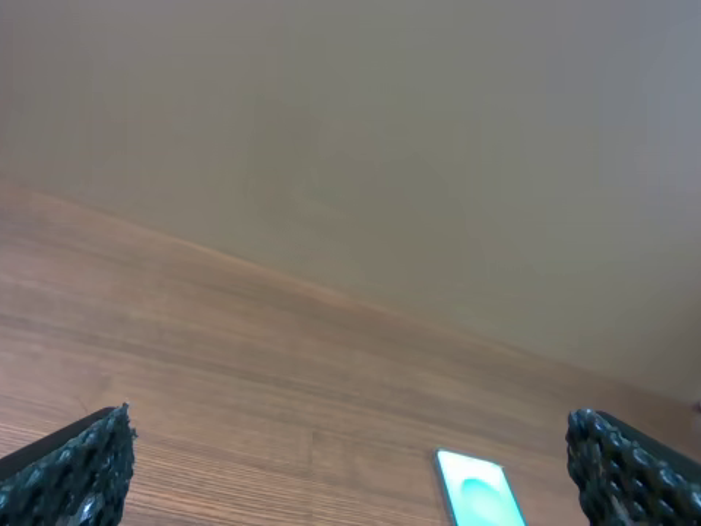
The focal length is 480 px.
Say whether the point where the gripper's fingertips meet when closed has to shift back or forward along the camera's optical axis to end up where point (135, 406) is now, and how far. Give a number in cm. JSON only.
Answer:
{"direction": "forward", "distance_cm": 25.5}

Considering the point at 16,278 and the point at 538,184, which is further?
the point at 538,184

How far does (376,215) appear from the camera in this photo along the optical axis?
2.061 ft

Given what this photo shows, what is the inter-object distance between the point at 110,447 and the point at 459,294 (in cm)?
62.7

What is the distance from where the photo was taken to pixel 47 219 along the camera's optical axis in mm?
535

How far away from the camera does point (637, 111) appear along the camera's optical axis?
1.938ft

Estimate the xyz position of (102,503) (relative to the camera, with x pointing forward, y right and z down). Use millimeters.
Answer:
(88, -46, 45)

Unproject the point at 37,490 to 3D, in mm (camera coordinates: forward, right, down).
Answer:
(71, -47, 34)

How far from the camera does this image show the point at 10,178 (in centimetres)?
58.0

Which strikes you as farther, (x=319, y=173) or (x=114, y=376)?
(x=319, y=173)

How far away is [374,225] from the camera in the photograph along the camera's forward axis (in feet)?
2.080

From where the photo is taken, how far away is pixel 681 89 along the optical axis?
0.583 metres

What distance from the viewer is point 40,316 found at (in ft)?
1.301

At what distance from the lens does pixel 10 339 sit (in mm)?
362

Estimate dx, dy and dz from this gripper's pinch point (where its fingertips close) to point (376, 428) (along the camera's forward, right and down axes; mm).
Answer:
(337, 23, 118)

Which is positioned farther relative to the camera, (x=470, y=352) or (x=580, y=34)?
(x=470, y=352)

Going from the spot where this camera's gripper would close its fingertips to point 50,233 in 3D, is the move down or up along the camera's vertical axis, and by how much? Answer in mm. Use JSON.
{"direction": "up", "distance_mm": 66}

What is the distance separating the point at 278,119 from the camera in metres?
0.571

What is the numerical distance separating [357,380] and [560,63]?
44.4 centimetres

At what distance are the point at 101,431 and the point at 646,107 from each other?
0.695m

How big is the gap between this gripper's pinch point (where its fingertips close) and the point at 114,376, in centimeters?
33.3

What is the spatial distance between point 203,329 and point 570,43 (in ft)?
1.730

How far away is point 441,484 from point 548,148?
43.1 centimetres

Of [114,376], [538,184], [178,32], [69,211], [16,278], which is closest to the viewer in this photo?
[114,376]

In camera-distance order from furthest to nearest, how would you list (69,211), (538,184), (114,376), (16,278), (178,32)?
(538,184)
(69,211)
(178,32)
(16,278)
(114,376)

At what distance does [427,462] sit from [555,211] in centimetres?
39.5

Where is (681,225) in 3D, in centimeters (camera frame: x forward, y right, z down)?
(65.9, 47.1, -5.3)
